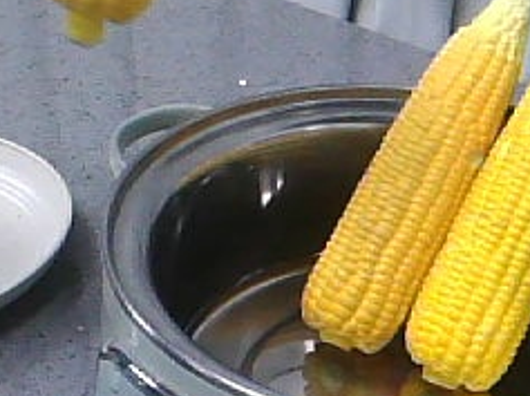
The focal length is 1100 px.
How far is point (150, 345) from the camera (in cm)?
38.9
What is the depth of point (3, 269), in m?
0.607
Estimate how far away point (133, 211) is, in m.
0.449
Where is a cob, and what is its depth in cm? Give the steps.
Location: (363, 283)
Endpoints: (383, 142), (467, 184)
Size in the image = √((467 − 383)² + (184 − 142)²) = 94 px
True size ≈ 4.2 cm
Distance = focal length × true size ÷ size in the image = 1100 × 4.2 ÷ 94 = 49.1 cm
